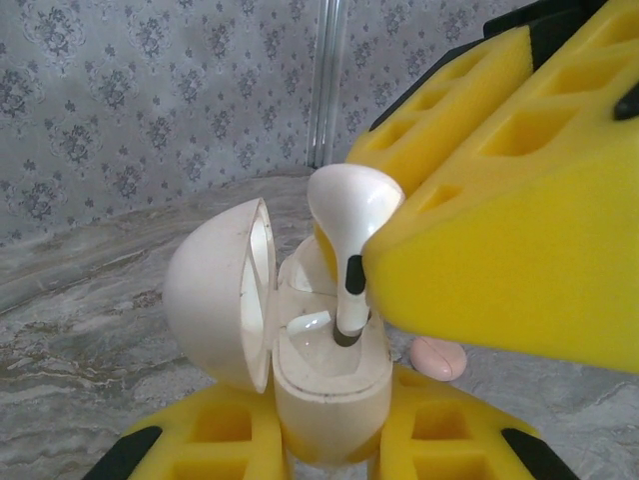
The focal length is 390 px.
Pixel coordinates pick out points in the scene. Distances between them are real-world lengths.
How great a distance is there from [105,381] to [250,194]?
0.410 m

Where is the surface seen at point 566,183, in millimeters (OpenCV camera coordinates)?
(26, -6, 42)

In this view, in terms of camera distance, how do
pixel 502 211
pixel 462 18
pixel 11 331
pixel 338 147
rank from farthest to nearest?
pixel 338 147 > pixel 462 18 > pixel 11 331 > pixel 502 211

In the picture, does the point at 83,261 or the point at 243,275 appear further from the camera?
the point at 83,261

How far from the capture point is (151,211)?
57.1 cm

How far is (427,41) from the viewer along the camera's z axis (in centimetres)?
67.7

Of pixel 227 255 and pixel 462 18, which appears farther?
pixel 462 18

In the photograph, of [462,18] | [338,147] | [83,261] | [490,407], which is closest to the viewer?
[490,407]

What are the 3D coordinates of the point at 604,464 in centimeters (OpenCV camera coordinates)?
(20.8, 16.6, 28.8)

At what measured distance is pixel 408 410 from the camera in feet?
0.220

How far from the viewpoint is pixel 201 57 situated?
0.599 m

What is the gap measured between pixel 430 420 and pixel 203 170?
66.5cm

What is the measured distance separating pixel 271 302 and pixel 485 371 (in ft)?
1.126

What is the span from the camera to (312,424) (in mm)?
60

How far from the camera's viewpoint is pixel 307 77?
797 millimetres

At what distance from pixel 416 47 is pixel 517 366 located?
565 millimetres

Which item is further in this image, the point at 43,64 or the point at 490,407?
the point at 43,64

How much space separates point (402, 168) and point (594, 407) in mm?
376

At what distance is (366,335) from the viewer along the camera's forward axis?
0.068m

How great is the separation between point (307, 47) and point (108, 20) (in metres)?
0.383

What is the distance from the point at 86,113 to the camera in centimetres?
49.9

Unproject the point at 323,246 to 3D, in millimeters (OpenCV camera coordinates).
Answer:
(0, 1, 72)

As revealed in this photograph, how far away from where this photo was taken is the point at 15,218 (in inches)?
18.77
